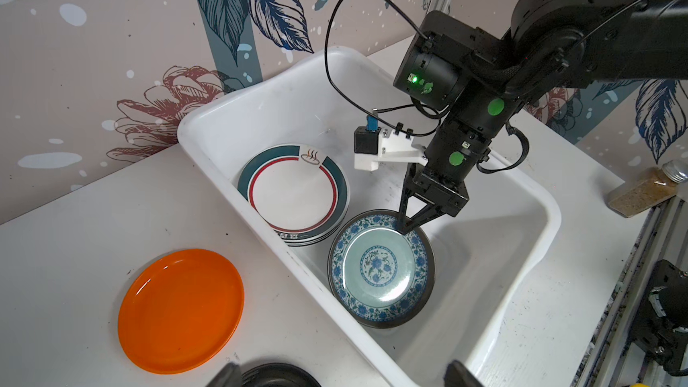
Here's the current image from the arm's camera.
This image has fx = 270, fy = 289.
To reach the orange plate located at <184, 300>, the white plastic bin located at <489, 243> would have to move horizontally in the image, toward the left.
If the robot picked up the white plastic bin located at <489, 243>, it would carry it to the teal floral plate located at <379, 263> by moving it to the left in the frame.
